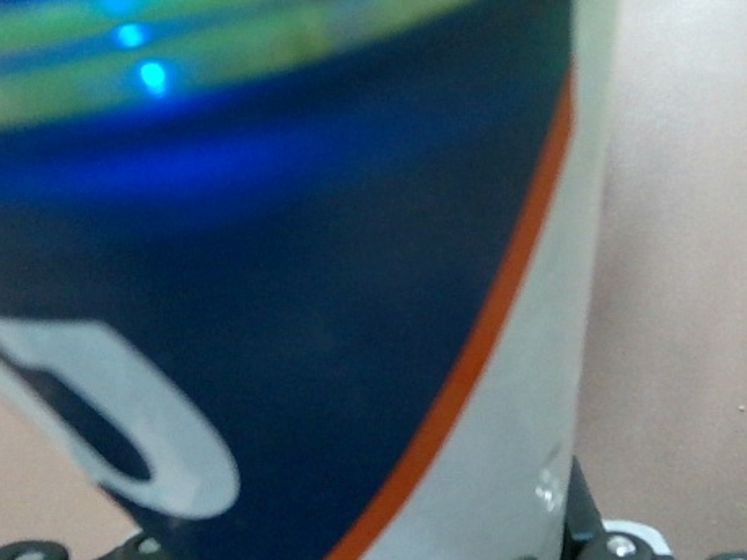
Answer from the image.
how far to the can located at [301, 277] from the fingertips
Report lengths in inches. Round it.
5 inches

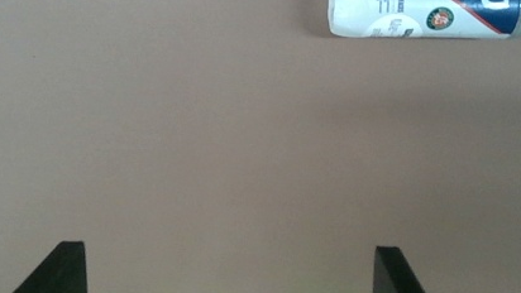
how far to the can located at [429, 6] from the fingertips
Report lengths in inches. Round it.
18 inches

